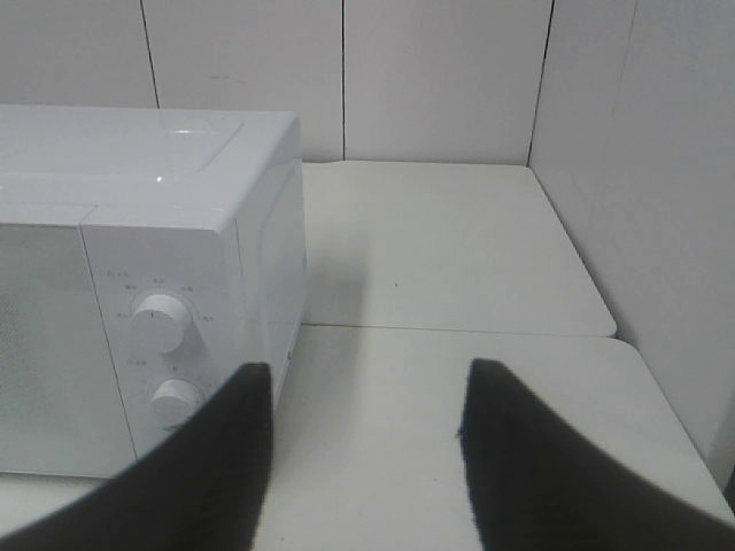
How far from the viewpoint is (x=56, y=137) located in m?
0.519

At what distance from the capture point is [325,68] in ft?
3.443

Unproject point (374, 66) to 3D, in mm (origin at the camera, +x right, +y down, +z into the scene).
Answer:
(13, -342, 1048)

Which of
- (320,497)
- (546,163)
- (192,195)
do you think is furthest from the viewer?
(546,163)

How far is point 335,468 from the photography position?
517 millimetres

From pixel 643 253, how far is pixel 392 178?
55.1 cm

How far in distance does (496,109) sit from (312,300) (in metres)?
0.574

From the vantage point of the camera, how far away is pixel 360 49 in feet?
3.393

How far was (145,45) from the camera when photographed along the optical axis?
40.68 inches

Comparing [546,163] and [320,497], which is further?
[546,163]

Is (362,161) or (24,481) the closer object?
(24,481)

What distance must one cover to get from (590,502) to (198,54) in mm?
1097

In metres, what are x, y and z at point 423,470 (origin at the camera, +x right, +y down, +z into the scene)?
(0.050, 0.195, 0.517)

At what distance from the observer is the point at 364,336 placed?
69.1 cm

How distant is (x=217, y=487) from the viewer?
0.257 ft

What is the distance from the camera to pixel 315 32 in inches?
40.09

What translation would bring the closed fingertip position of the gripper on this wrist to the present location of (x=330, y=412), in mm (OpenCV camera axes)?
(-38, 129, 457)

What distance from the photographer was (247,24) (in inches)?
39.89

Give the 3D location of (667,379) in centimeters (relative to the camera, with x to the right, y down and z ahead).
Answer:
(31.3, 13.2, 60.4)

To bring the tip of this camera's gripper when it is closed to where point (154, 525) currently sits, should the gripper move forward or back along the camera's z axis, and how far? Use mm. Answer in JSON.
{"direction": "back", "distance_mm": 57}

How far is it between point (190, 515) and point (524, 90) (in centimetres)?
109.9

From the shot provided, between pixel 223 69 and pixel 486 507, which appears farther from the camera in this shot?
pixel 223 69

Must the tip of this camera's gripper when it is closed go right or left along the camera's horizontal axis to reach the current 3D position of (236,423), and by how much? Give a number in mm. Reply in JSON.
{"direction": "left", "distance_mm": 21}

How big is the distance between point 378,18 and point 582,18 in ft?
1.113

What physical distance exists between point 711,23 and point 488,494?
1.912 feet

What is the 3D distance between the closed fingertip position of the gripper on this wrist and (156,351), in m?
0.309

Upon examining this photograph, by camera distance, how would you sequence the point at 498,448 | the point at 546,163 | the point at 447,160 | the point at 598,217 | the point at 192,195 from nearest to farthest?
the point at 498,448 → the point at 192,195 → the point at 598,217 → the point at 546,163 → the point at 447,160
